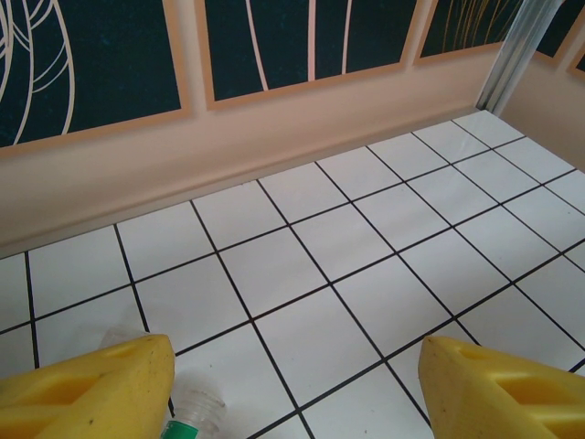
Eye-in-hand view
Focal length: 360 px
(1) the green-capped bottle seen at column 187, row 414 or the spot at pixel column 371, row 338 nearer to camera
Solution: green-capped bottle seen at column 187, row 414
